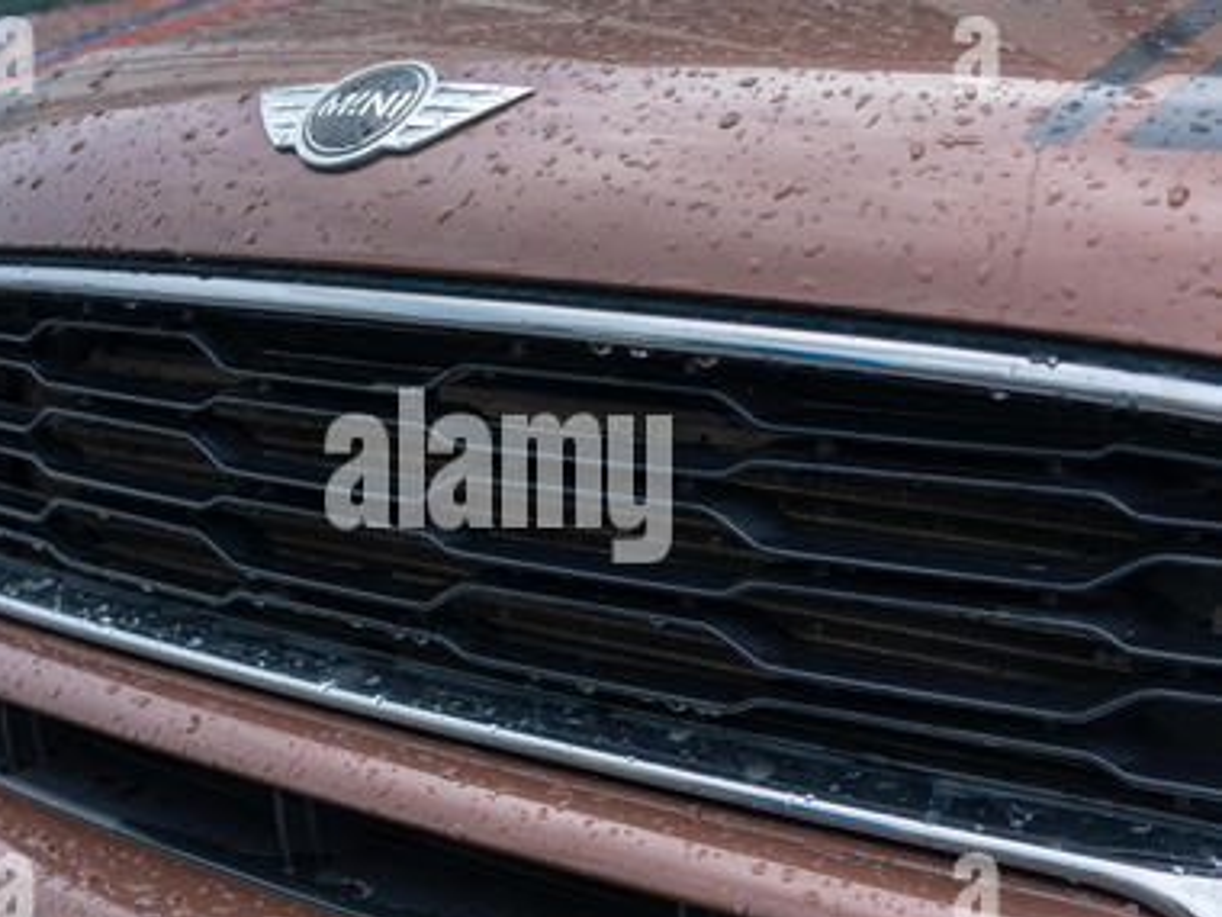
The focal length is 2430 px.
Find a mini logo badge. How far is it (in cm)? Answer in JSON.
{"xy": [374, 114], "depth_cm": 91.7}
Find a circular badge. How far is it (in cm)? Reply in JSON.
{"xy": [364, 114], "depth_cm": 92.1}
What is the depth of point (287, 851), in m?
0.946
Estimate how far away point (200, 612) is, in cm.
101.4
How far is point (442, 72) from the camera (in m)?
0.927
